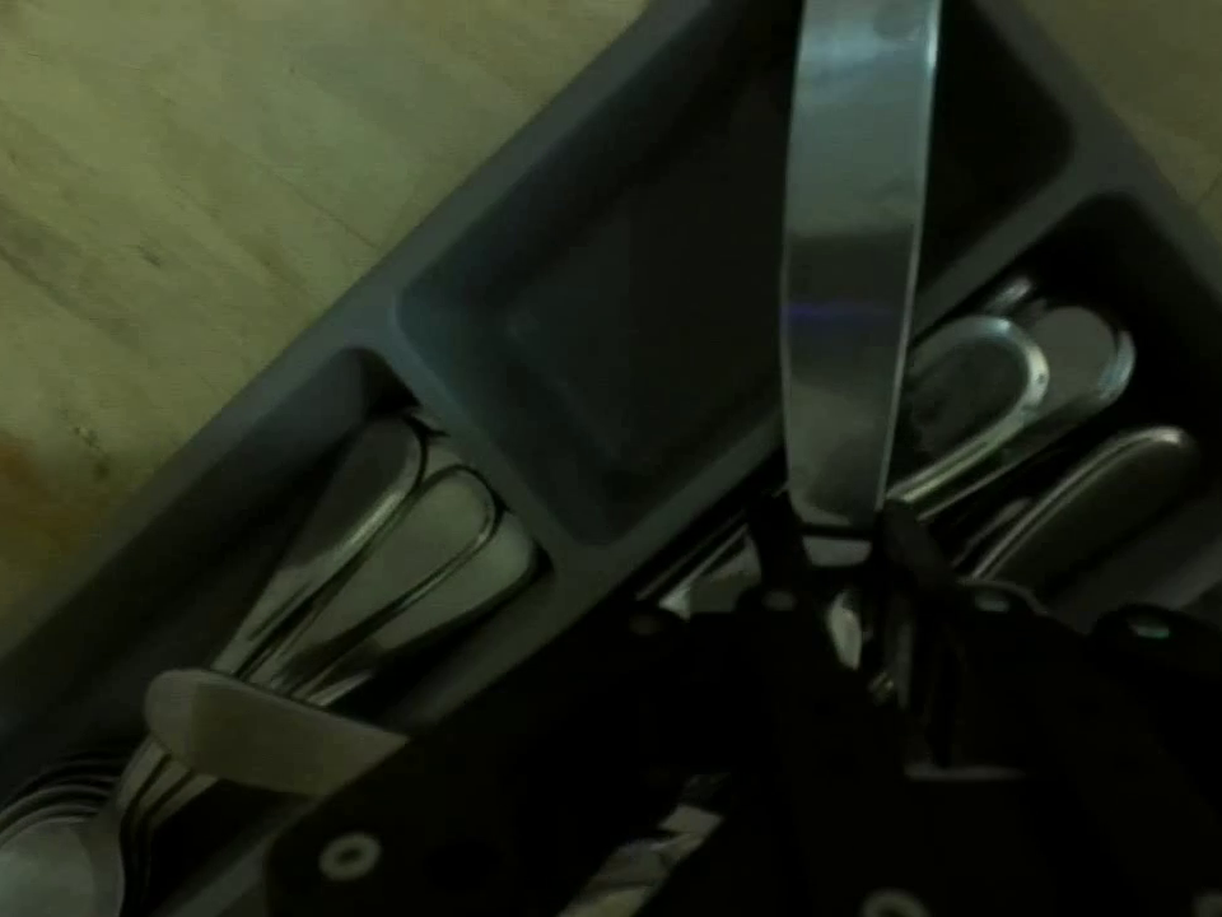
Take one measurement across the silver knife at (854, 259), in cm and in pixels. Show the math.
Real size ≈ 1.9 cm
Opposite edges: (781, 254), (917, 265)
Size in pixels = sqrt((917 - 781)^2 + (265 - 254)^2) = 136 px
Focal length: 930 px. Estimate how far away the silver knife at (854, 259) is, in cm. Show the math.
Distance from the camera = focal length * real size / size in pixels = 930 * 1.9 / 136 = 13.0 cm
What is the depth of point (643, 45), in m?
0.163
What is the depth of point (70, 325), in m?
0.229
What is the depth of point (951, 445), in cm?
17.3
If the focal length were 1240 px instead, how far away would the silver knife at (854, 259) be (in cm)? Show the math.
Distance from the camera = focal length * real size / size in pixels = 1240 * 1.9 / 136 = 17.3 cm
